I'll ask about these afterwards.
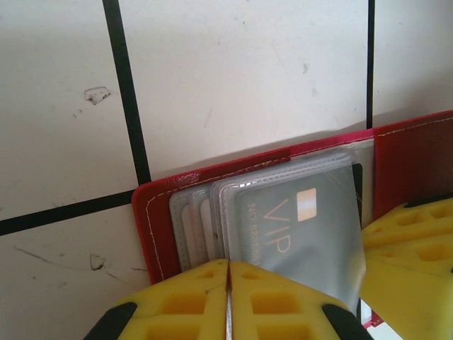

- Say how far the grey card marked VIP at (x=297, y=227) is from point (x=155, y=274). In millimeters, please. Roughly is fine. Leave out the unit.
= 51
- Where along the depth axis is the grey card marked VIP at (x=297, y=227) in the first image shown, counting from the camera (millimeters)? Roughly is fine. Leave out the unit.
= 99
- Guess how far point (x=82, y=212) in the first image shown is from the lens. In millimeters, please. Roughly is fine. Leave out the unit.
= 79
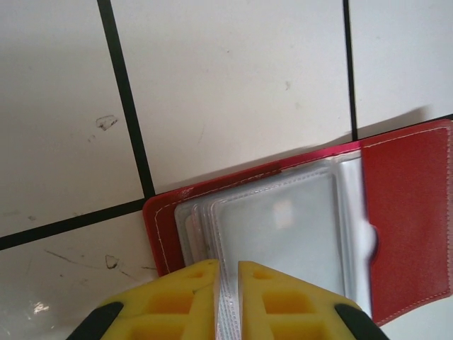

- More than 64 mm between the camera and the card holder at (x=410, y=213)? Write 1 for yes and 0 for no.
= 1
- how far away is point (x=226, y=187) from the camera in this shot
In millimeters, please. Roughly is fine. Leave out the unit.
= 108
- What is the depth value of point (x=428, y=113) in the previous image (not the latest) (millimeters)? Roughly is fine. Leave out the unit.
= 142
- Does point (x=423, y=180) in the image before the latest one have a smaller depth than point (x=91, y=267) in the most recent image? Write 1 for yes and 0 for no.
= 0
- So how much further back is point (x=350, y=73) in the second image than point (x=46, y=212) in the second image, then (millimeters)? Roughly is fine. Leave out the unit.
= 40
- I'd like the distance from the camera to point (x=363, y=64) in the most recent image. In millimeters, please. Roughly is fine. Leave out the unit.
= 131
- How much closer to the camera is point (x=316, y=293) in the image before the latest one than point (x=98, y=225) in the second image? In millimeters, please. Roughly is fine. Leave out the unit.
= 27
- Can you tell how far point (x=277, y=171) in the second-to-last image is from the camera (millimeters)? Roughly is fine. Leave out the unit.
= 94
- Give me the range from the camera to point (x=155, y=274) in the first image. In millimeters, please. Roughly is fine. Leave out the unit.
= 88
